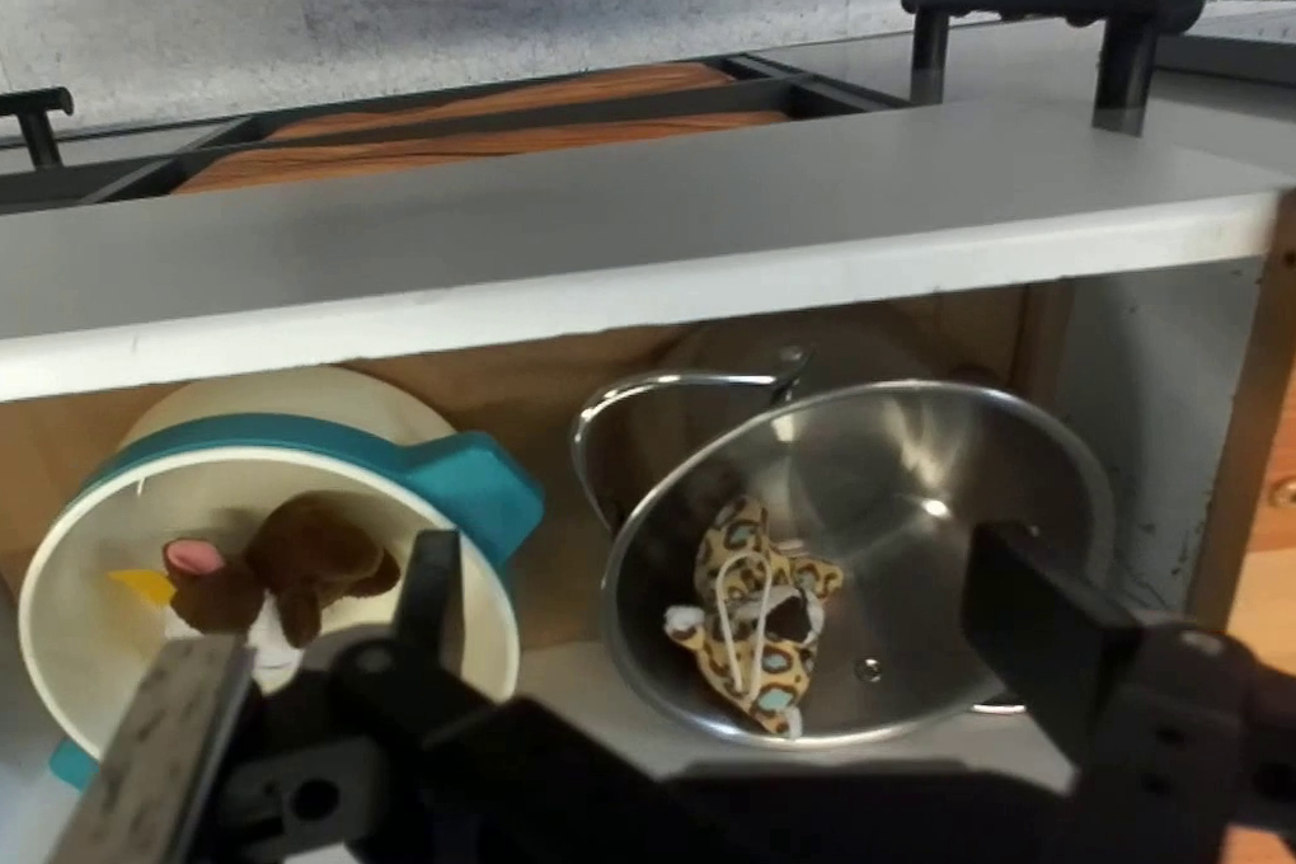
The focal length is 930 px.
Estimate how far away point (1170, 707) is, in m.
0.097
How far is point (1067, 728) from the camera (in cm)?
13.1
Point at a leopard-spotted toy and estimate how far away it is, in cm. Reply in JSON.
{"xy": [761, 684], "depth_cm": 25.1}
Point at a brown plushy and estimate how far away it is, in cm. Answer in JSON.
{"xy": [315, 560], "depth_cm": 25.2}
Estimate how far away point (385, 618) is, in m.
0.277
